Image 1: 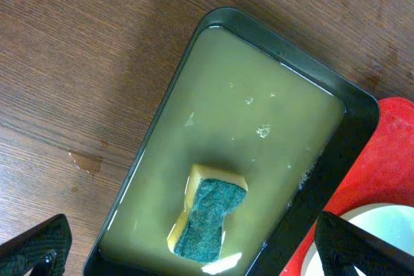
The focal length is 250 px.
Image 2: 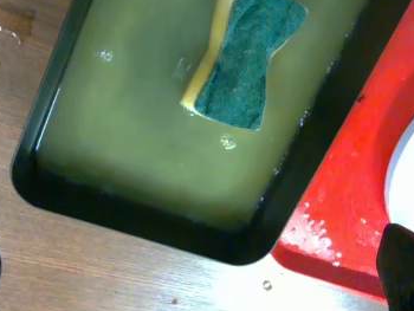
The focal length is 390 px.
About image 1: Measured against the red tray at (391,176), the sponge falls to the left in the image.
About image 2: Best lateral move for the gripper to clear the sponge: left.
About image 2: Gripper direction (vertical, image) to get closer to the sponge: up.
